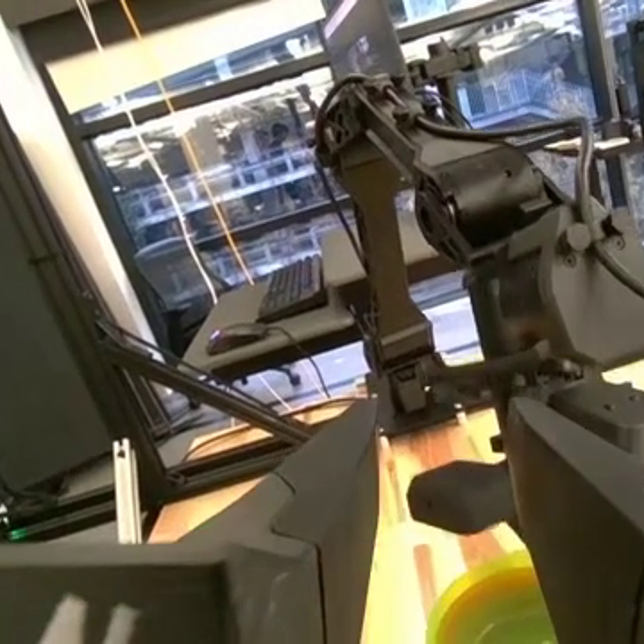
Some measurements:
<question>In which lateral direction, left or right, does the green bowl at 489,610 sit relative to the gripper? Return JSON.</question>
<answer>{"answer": "right"}</answer>
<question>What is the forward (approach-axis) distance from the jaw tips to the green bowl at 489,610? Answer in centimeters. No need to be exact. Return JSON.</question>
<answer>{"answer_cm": 20}</answer>
